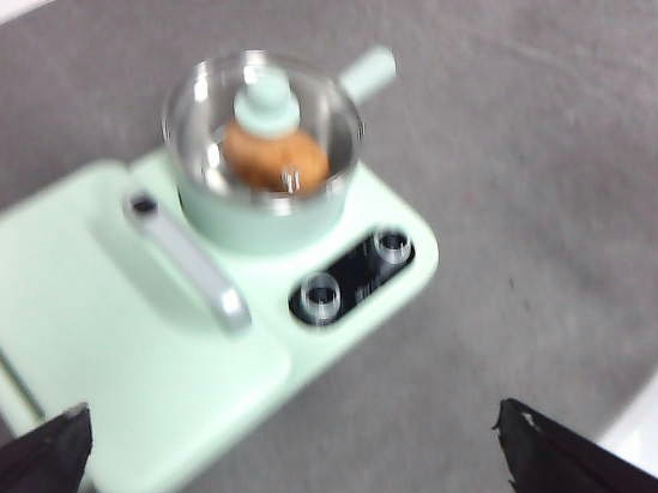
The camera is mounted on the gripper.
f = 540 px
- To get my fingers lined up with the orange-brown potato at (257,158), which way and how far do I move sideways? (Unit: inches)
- 1.3 inches to the left
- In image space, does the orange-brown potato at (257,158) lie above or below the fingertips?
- above
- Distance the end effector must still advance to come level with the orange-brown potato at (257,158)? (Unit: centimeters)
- approx. 32.8 centimeters
